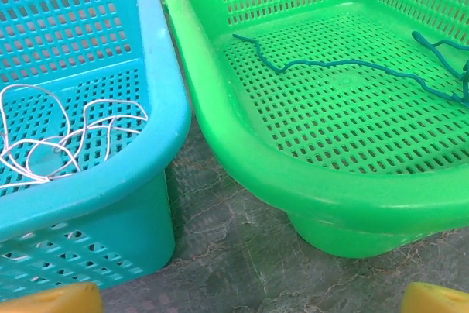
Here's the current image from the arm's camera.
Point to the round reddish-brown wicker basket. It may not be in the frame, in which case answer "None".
None
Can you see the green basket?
yep
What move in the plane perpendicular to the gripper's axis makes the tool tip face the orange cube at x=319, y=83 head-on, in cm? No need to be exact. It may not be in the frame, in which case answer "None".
None
